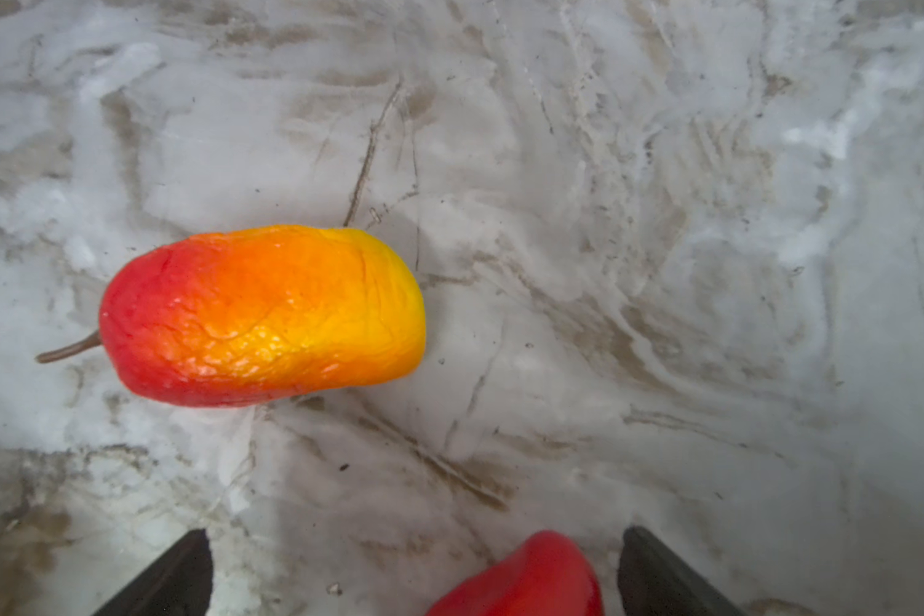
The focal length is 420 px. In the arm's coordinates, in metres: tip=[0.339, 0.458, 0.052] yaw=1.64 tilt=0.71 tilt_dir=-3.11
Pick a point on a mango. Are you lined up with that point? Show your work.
Mango: at (256, 316)
Where the gripper would land if lowered vertically: (408, 516)
Gap right in the picture ≈ -0.035 m
Gap up in the picture ≈ 0.048 m
Picture right, in the arm's axes = (cos(yaw), sin(yaw)) = (cos(1.64), sin(1.64)) = (-0.069, 0.998)
Picture up, in the arm's axes = (-sin(yaw), cos(yaw)) = (-0.998, -0.069)
Move = gap right × picture right + gap up × picture up = -0.035 × (-0.069, 0.998) + 0.048 × (-0.998, -0.069) = (-0.045, -0.038) m
New position = tip + move = (0.339, 0.458) + (-0.045, -0.038) = (0.294, 0.420) m
Length of the move = √((-0.045)² + (-0.038)²) = 0.059 m
Lined up (within 0.02 m)? 0.059 ≥ 0.02, so no
